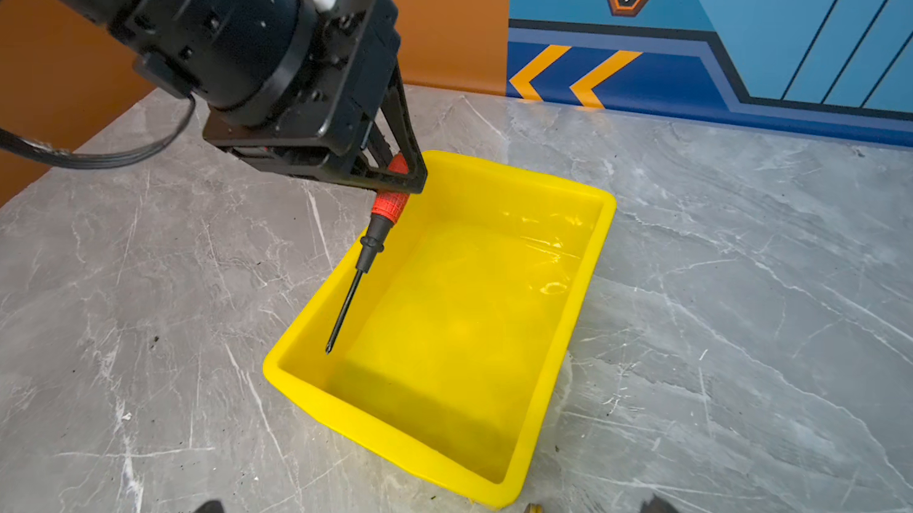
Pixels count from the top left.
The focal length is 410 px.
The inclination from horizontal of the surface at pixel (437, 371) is 0 deg.
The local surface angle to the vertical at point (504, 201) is 0 deg.
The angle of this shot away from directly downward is 41 deg.
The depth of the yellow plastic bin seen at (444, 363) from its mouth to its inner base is 73 millimeters.
